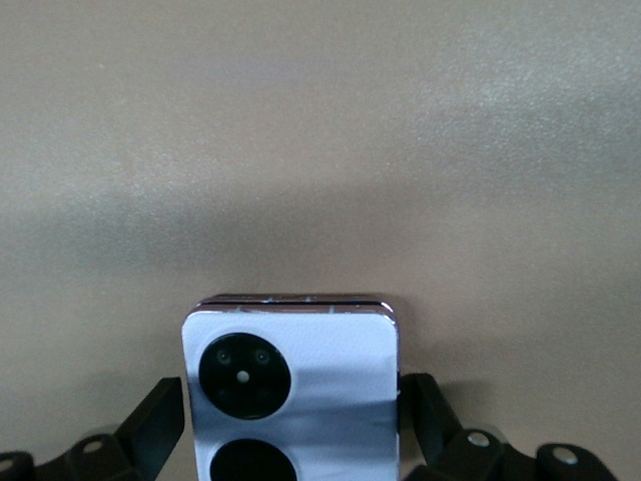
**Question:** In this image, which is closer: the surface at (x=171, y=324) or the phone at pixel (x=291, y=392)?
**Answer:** The phone at pixel (x=291, y=392).

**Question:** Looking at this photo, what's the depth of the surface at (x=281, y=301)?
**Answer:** 13.4 centimetres.

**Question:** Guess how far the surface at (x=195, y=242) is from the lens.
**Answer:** 14.1 centimetres.

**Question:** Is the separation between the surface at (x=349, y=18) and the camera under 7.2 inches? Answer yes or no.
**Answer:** Yes.

